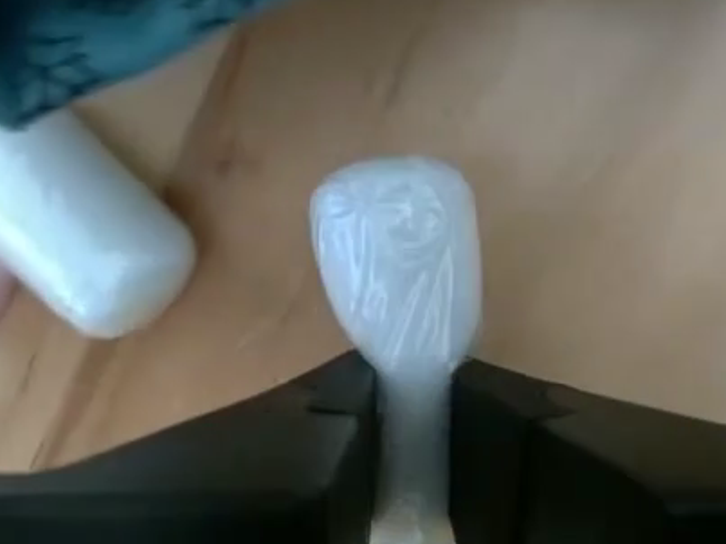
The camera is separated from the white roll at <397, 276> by 9.9 cm.
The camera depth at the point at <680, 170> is 10.6 cm.
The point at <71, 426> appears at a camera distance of 12.0 cm.
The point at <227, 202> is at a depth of 11.3 cm.
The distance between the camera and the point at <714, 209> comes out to 10.6 cm.
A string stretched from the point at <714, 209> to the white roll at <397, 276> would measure 5.9 cm.
